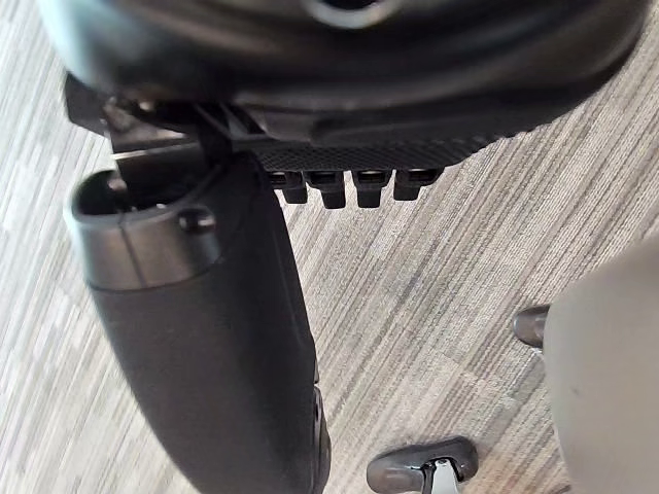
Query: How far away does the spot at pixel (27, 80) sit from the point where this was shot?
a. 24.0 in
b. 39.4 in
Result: b
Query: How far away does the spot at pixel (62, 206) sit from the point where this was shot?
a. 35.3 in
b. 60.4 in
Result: a
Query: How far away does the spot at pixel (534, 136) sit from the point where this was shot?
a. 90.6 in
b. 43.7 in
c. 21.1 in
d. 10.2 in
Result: c
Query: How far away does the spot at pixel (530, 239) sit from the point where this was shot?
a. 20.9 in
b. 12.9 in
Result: a
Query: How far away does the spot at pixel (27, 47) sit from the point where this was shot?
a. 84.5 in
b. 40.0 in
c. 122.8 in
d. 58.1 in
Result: b
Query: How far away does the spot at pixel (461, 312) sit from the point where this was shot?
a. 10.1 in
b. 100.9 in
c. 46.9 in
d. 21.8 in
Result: d
